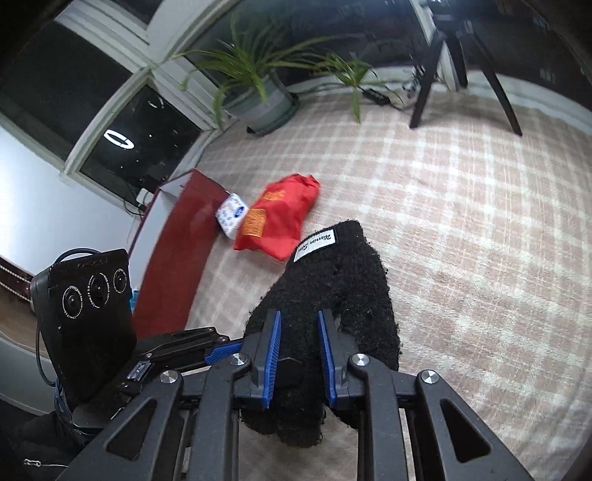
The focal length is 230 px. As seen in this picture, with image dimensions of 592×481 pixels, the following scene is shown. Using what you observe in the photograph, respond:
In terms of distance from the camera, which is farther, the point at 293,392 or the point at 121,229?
the point at 121,229

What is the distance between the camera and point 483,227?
173 millimetres

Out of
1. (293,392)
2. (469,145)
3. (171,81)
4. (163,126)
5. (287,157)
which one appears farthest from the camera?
(163,126)

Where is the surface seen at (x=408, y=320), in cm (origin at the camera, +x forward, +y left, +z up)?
(18.7, -10.3, -5.9)

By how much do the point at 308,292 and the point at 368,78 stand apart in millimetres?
461

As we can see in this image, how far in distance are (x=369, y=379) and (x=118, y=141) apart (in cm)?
82.0

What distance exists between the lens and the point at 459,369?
0.143m

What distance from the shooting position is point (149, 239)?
44.9 centimetres

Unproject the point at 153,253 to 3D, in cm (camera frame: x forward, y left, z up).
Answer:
(30.4, 21.8, 0.4)

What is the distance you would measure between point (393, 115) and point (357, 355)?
36.1 cm

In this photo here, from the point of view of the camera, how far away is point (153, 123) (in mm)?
554

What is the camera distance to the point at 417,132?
0.256 metres

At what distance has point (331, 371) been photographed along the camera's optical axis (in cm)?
7.3

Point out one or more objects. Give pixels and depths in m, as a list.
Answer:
- plaid cloth [463, 222]: 0.188 m

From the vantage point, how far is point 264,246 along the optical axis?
0.272 meters

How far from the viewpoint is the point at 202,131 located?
0.696m

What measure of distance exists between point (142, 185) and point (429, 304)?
73.5cm

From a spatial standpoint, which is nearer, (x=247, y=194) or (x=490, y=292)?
(x=490, y=292)
